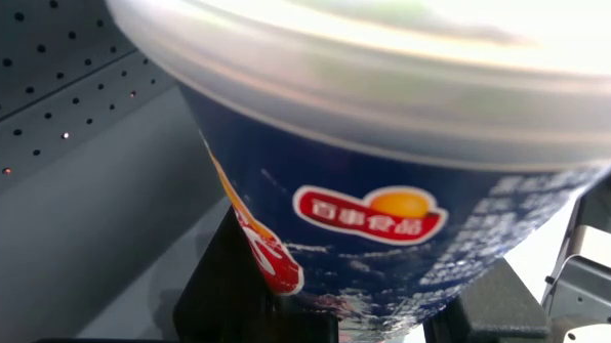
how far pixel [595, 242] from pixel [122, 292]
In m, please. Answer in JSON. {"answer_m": 0.503}
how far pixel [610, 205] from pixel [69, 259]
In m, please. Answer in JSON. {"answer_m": 0.612}
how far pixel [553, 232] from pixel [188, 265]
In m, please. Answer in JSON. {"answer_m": 0.474}
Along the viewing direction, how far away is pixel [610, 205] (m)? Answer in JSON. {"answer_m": 0.440}
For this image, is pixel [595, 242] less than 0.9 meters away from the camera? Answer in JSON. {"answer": true}
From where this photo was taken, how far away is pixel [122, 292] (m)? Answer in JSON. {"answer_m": 0.216}
